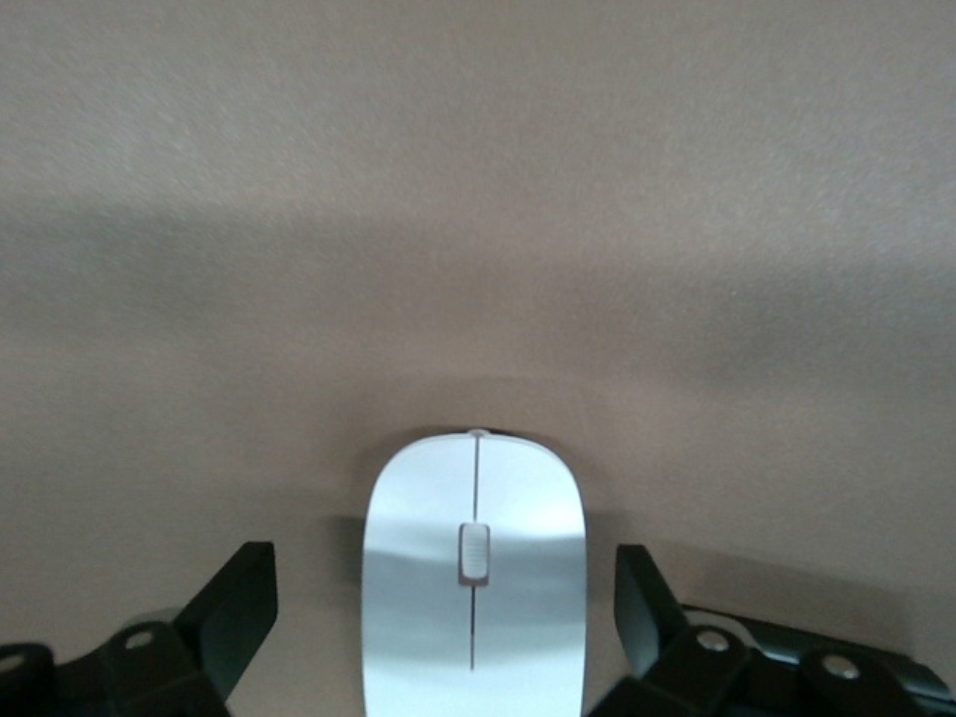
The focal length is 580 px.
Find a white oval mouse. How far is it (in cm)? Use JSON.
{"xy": [472, 553], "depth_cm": 14.2}
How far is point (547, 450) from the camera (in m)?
0.147
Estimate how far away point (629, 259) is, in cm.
14.5
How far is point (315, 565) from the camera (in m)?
0.166
